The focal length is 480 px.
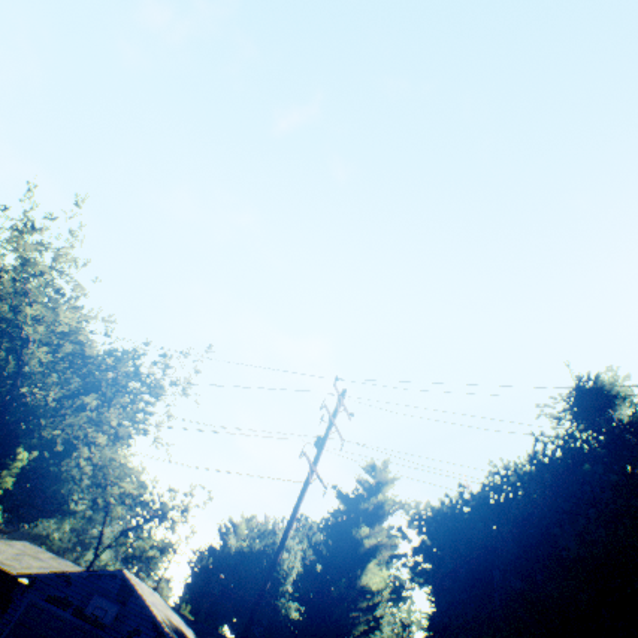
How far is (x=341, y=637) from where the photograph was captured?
1439 inches

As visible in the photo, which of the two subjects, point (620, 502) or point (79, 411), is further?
point (79, 411)

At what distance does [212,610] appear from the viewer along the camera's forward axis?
209 ft

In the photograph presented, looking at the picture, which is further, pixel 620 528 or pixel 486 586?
pixel 486 586

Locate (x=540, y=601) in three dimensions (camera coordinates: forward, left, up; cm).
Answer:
(2729, -1264, -1622)

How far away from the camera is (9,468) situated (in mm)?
58920

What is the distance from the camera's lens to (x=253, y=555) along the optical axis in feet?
182

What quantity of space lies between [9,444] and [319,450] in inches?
2404

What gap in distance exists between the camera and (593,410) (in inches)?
1317

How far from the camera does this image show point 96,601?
77.7 feet

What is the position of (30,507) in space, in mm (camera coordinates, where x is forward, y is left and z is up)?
(72462, 44826, -29353)

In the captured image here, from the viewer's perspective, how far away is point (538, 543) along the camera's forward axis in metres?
25.6

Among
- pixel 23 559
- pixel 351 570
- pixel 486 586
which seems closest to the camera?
pixel 486 586

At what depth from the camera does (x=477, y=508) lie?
114 feet

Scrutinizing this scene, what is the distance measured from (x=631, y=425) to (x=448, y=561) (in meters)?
14.9

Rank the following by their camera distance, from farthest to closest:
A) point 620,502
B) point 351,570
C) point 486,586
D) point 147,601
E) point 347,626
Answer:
1. point 351,570
2. point 347,626
3. point 486,586
4. point 147,601
5. point 620,502

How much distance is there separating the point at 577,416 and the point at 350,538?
66.6 ft

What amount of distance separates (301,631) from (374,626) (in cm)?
573

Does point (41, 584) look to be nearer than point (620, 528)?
No

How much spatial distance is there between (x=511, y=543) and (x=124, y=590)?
23.1 meters

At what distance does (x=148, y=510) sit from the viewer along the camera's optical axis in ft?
178

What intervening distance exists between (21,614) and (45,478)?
170ft

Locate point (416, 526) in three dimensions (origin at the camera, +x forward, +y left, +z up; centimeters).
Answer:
(3481, -708, -1527)
